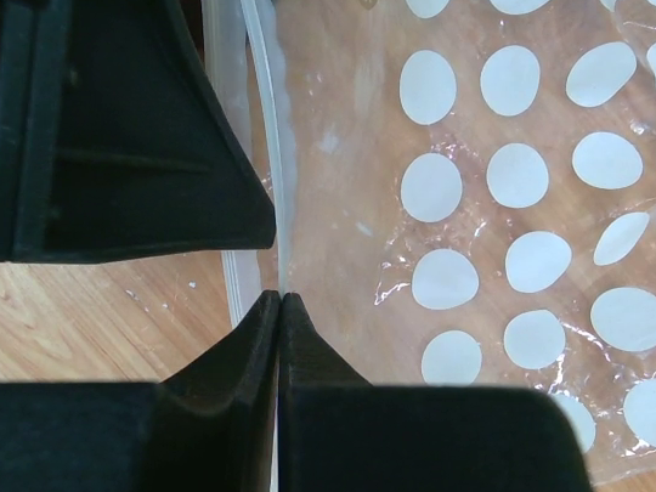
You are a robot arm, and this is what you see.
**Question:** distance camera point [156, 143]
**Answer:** 0.117 m.

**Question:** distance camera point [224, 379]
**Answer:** 0.080 m.

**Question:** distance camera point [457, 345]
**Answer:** 0.220 m.

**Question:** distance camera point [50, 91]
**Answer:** 0.085 m.

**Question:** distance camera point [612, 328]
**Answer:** 0.218 m.

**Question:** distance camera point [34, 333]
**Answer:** 0.188 m.

